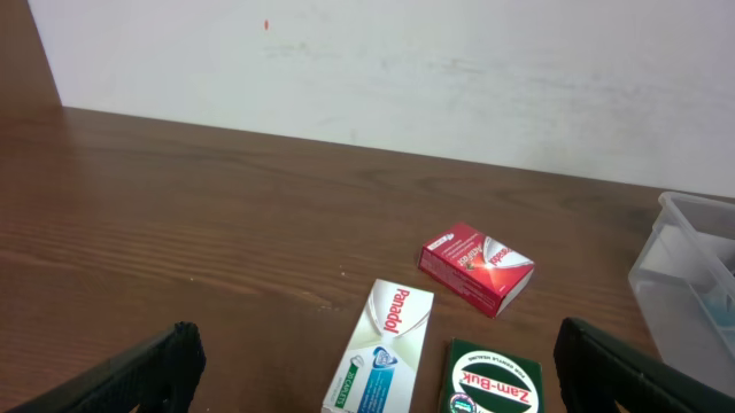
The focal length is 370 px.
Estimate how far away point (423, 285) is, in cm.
35.5
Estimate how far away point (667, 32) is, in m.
0.49
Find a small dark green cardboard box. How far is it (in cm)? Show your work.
Location: (490, 378)
Edges: (446, 375), (541, 375)
Span in pixels = 541 − 446 = 95 px
Actual span ≈ 6.7 cm
Depth = focal length × actual span / span in pixels = 370 × 6.7 / 95 = 26.1 cm
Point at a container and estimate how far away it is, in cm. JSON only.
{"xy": [682, 280], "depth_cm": 29.9}
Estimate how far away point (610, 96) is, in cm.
53.8
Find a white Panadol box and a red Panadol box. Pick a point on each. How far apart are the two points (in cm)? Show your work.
White Panadol box: at (371, 389), depth ≈ 23.1 cm
Red Panadol box: at (465, 258), depth ≈ 34.6 cm
Offset in the image plane ≈ 11.0 cm
Depth offset = 34.6 − 23.1 = 11.5 cm
Distance = √(offset in the image plane² + depth offset²) = √(11.0² + 11.5²) = 15.9 cm
